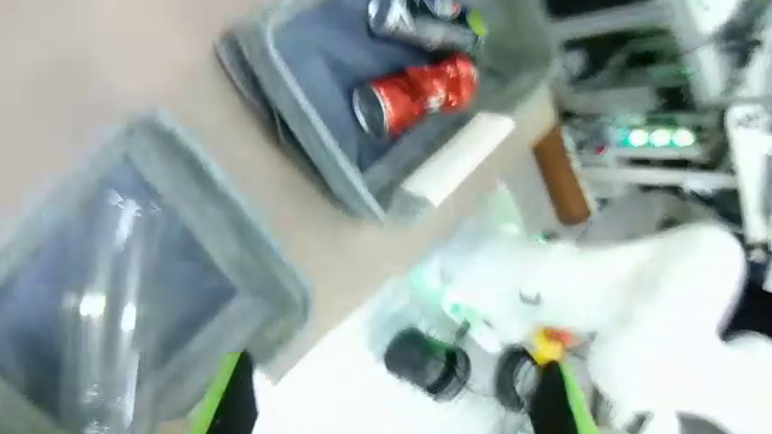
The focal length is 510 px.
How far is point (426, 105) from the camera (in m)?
0.488
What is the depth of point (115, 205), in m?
0.389
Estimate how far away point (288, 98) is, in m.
0.370
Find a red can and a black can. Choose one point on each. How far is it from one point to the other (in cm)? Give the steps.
Red can: pixel (391, 103), depth ~ 45.4 cm
Black can: pixel (435, 23), depth ~ 47.1 cm
Difference across the image ~ 10.2 cm
Depth difference = 47.1 - 45.4 = 1.7 cm
Distance = sqrt(difference across the image**2 + depth difference**2) = sqrt(10.2**2 + 1.7**2) = 10.3 cm
